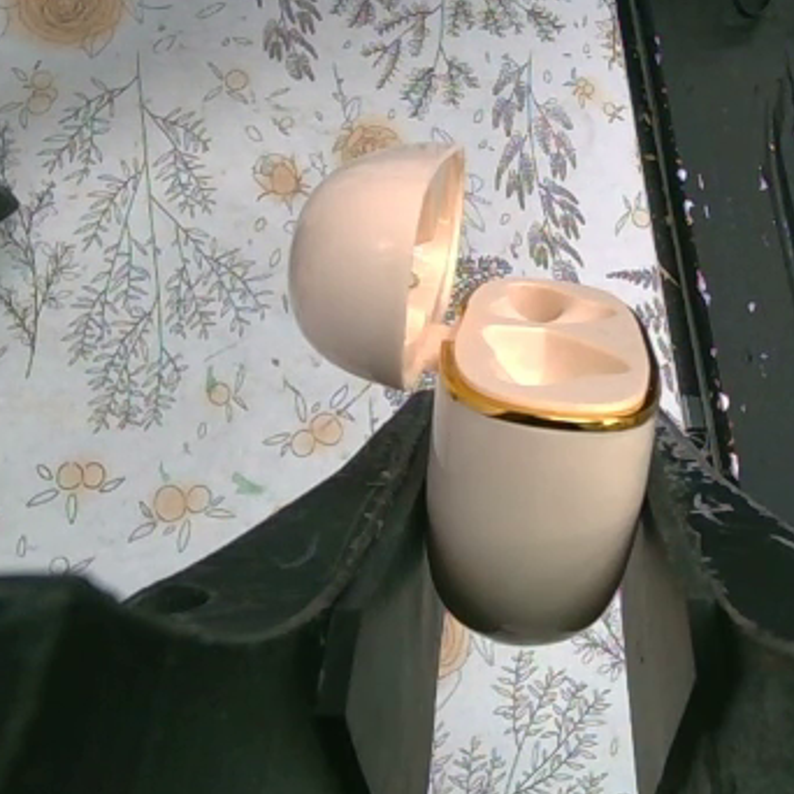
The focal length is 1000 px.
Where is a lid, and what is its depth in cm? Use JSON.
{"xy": [374, 244], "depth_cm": 9.1}
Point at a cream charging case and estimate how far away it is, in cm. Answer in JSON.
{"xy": [539, 361], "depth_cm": 10.2}
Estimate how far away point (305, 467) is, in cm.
37.1
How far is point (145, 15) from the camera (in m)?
0.416
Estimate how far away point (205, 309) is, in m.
0.382
